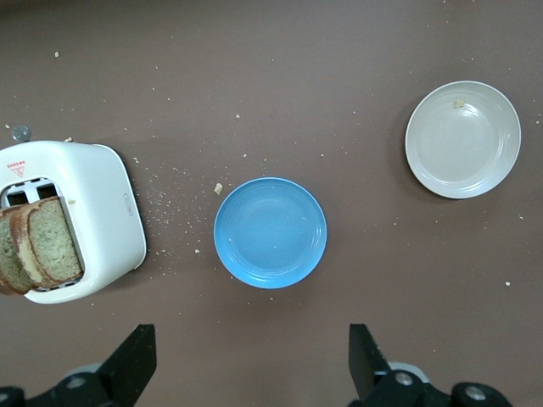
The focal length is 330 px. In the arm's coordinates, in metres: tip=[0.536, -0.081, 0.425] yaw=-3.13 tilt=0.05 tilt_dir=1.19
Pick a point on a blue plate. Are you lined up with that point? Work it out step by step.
Blue plate: at (270, 224)
Spot straight below the gripper: (273, 209)
Gap right in the image ≈ -0.006 m
Gap up in the image ≈ -0.027 m
Image right, in the arm's axes = (cos(yaw), sin(yaw)) = (cos(-3.13), sin(-3.13)) = (-1.000, -0.012)
Image up, in the arm's axes = (-sin(yaw), cos(yaw)) = (0.012, -1.000)
Move = gap right · image right + gap up · image up = -0.006 · (-1.000, -0.012) + (-0.027) · (0.012, -1.000) = (0.006, 0.027) m
Target = tip + move = (0.536, -0.081) + (0.006, 0.027) = (0.542, -0.054) m
Length of the move = √(0.006² + 0.027²) = 0.028 m
Lined up (within 0.02 m)? 0.028 ≥ 0.02, so no
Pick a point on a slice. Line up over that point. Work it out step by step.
Slice: at (40, 232)
Spot straight below the gripper: (273, 209)
Gap right in the image ≈ -0.277 m
Gap up in the image ≈ 0.004 m
Image right, in the arm's axes = (cos(yaw), sin(yaw)) = (cos(-3.13), sin(-3.13)) = (-1.000, -0.012)
Image up, in the arm's axes = (-sin(yaw), cos(yaw)) = (0.012, -1.000)
Move = gap right · image right + gap up · image up = -0.277 · (-1.000, -0.012) + 0.004 · (0.012, -1.000) = (0.277, -0.001) m
Target = tip + move = (0.536, -0.081) + (0.277, -0.001) = (0.813, -0.082) m
Length of the move = √(0.277² + (-0.001)²) = 0.277 m
Lined up already (within 0.02 m)? 0.277 ≥ 0.02, so no
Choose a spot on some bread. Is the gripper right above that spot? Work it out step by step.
Bread: at (15, 281)
Spot straight below the gripper: (273, 209)
Gap right in the image ≈ -0.307 m
Gap up in the image ≈ -0.053 m
Image right, in the arm's axes = (cos(yaw), sin(yaw)) = (cos(-3.13), sin(-3.13)) = (-1.000, -0.012)
Image up, in the arm's axes = (-sin(yaw), cos(yaw)) = (0.012, -1.000)
Move = gap right · image right + gap up · image up = -0.307 · (-1.000, -0.012) + (-0.053) · (0.012, -1.000) = (0.306, 0.057) m
Target = tip + move = (0.536, -0.081) + (0.306, 0.057) = (0.842, -0.024) m
Length of the move = √(0.306² + 0.057²) = 0.311 m
Lined up (within 0.02 m)? 0.311 ≥ 0.02, so no
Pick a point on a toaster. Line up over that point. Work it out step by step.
Toaster: at (87, 175)
Spot straight below the gripper: (273, 209)
Gap right in the image ≈ -0.255 m
Gap up in the image ≈ 0.069 m
Image right, in the arm's axes = (cos(yaw), sin(yaw)) = (cos(-3.13), sin(-3.13)) = (-1.000, -0.012)
Image up, in the arm's axes = (-sin(yaw), cos(yaw)) = (0.012, -1.000)
Move = gap right · image right + gap up · image up = -0.255 · (-1.000, -0.012) + 0.069 · (0.012, -1.000) = (0.256, -0.066) m
Target = tip + move = (0.536, -0.081) + (0.256, -0.066) = (0.792, -0.147) m
Length of the move = √(0.256² + (-0.066)²) = 0.264 m
Lined up already (within 0.02 m)? 0.264 ≥ 0.02, so no
